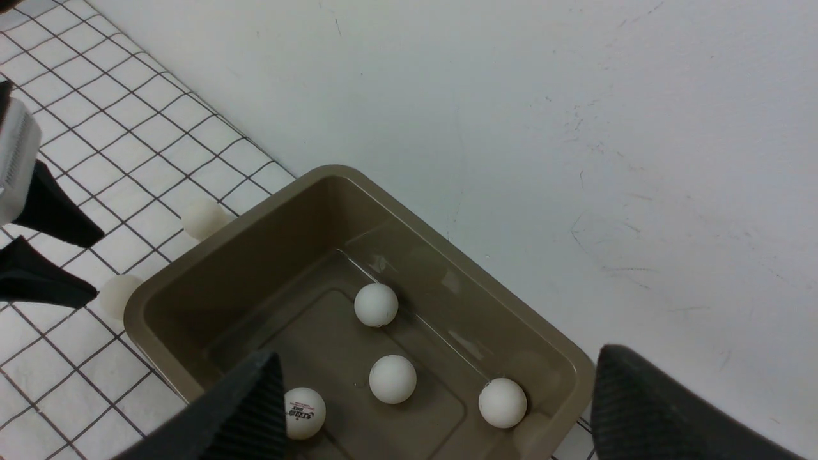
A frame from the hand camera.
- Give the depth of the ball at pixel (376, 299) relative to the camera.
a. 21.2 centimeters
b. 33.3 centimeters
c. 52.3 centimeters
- c
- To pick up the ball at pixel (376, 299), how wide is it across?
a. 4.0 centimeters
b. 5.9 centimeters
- a
